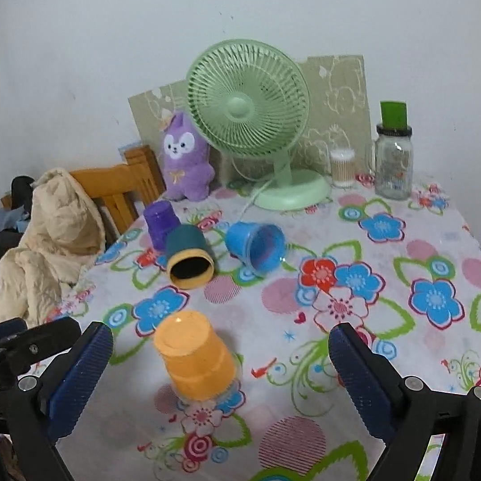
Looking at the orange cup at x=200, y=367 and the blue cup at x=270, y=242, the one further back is the blue cup.
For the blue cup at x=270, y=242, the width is 8.8 centimeters.
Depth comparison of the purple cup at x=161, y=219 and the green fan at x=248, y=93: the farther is the purple cup.
